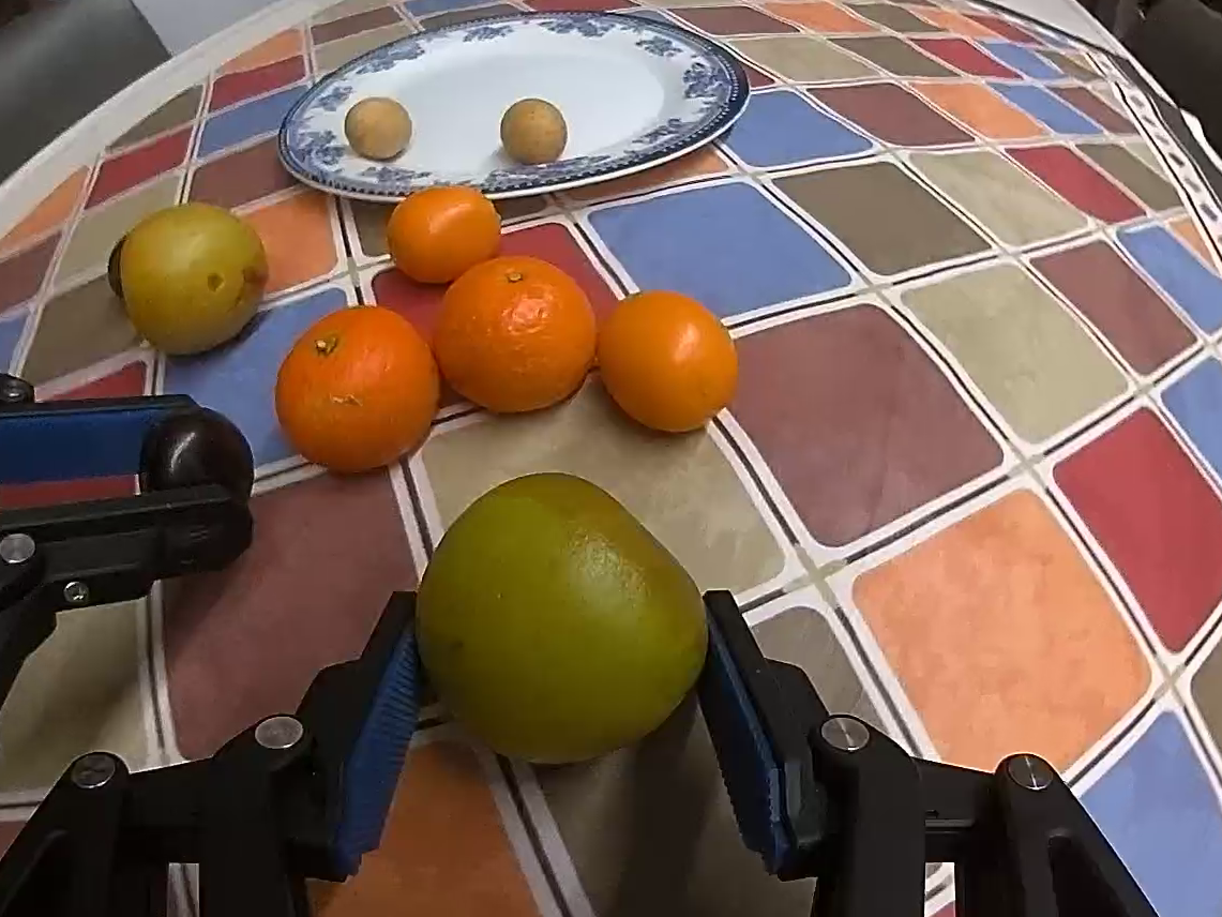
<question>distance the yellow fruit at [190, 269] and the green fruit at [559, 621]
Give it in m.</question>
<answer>0.148 meters</answer>
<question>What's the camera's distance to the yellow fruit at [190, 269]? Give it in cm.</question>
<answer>16.3 centimeters</answer>
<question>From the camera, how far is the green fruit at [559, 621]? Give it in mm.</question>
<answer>90 millimeters</answer>
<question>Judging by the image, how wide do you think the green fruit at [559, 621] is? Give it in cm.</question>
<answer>4.6 centimeters</answer>
